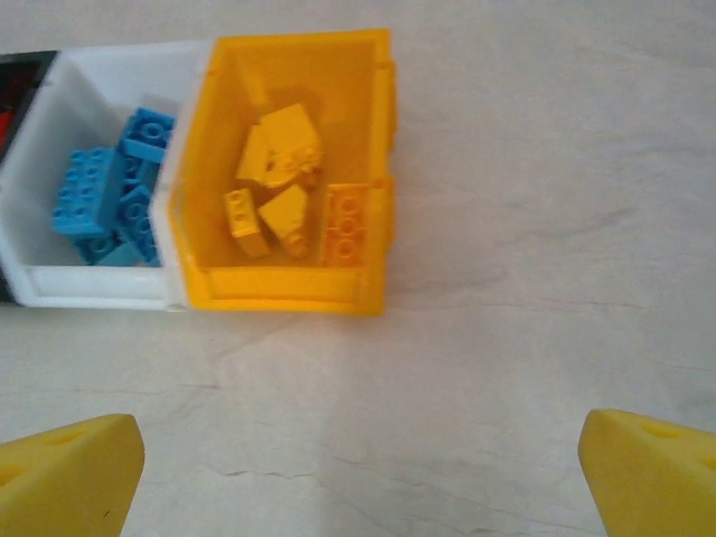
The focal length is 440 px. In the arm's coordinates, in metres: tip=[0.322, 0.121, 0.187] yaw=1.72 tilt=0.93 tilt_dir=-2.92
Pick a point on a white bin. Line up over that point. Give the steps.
White bin: at (90, 293)
Going straight down, the gripper lands at: (391, 468)
Error right in the picture ≈ -0.184 m
Error up in the picture ≈ 0.101 m
Picture right, in the arm's axes = (cos(yaw), sin(yaw)) = (cos(1.72), sin(1.72)) = (-0.149, 0.989)
Picture up, in the arm's axes = (-sin(yaw), cos(yaw)) = (-0.989, -0.149)
Move = error right * picture right + error up * picture up = -0.184 * (-0.149, 0.989) + 0.101 * (-0.989, -0.149) = (-0.072, -0.197) m
Goal = tip + move = (0.322, 0.121) + (-0.072, -0.197) = (0.250, -0.076) m
Distance to move = sqrt((-0.072)^2 + (-0.197)^2) = 0.210 m
Lined up before moving (within 0.02 m)? 0.210 >= 0.02, so no
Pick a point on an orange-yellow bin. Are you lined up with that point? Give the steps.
Orange-yellow bin: at (280, 297)
Going straight down, the gripper lands at: (391, 468)
Error right in the picture ≈ -0.060 m
Error up in the picture ≈ 0.092 m
Picture right, in the arm's axes = (cos(yaw), sin(yaw)) = (cos(1.72), sin(1.72)) = (-0.149, 0.989)
Picture up, in the arm's axes = (-sin(yaw), cos(yaw)) = (-0.989, -0.149)
Move = error right * picture right + error up * picture up = -0.060 * (-0.149, 0.989) + 0.092 * (-0.989, -0.149) = (-0.082, -0.073) m
Goal = tip + move = (0.322, 0.121) + (-0.082, -0.073) = (0.240, 0.048) m
Distance to move = sqrt((-0.082)^2 + (-0.073)^2) = 0.110 m
Lined up (within 0.02 m)? 0.110 >= 0.02, so no
